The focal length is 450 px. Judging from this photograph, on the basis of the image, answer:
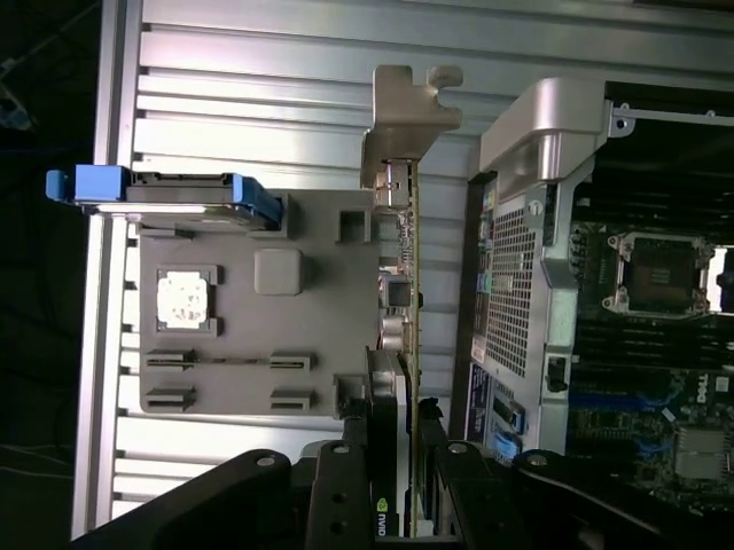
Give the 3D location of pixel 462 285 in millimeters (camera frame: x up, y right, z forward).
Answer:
(-5, 87, 404)

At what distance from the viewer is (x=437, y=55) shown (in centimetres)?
41.7

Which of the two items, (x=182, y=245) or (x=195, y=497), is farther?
(x=182, y=245)

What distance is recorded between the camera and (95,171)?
25.9cm

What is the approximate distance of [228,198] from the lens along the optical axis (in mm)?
265

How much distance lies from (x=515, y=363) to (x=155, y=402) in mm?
310

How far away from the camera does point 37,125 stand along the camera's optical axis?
125.4 cm

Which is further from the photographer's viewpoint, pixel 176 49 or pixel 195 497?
pixel 176 49

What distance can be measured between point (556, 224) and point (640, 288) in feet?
0.641

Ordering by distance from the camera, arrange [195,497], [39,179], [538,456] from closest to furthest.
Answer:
[195,497]
[538,456]
[39,179]

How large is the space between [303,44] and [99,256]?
0.910 feet

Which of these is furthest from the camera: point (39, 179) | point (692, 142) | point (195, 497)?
point (39, 179)

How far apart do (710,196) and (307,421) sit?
421mm

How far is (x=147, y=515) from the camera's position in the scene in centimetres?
7.9

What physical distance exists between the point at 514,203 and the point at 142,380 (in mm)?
360

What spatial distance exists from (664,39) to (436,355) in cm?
36.4

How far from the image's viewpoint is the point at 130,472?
0.435 metres

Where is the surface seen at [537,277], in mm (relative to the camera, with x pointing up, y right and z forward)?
(2, 102, 268)

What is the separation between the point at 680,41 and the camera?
1.364 feet

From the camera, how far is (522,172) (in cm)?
30.1

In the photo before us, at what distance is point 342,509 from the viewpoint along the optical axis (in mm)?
81

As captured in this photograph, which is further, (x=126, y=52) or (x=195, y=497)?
(x=126, y=52)

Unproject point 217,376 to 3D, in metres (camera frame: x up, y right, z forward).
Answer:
(-0.089, -0.137, 0.417)
